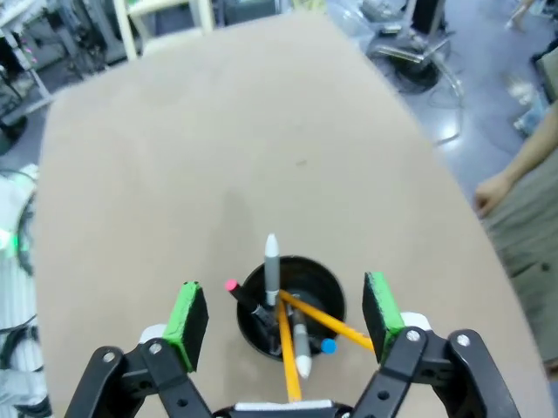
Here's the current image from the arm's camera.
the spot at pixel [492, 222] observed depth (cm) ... 50
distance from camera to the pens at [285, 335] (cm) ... 21
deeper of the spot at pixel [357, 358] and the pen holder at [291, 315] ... spot at pixel [357, 358]
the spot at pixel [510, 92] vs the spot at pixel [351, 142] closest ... spot at pixel [351, 142]
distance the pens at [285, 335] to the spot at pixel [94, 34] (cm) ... 236
